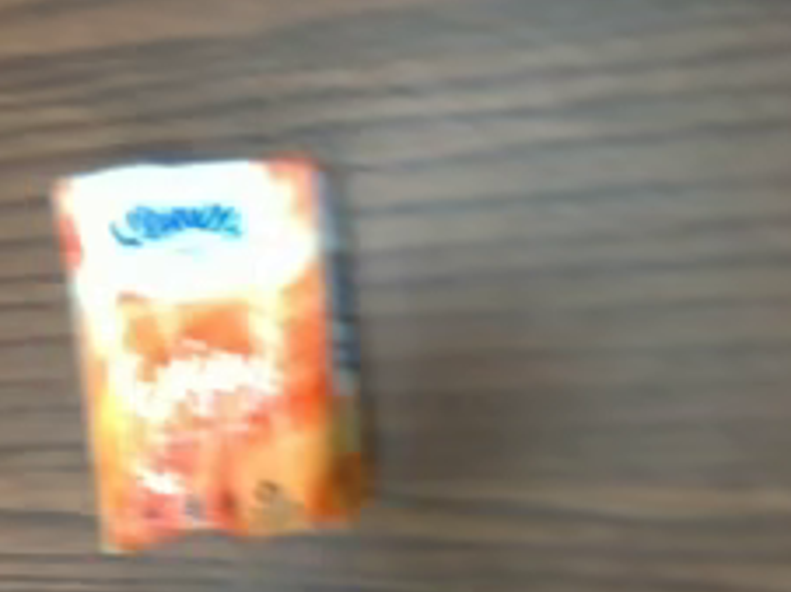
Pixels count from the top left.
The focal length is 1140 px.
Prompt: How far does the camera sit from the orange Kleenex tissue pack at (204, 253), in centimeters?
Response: 22.0 centimeters

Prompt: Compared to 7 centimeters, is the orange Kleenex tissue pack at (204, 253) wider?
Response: no

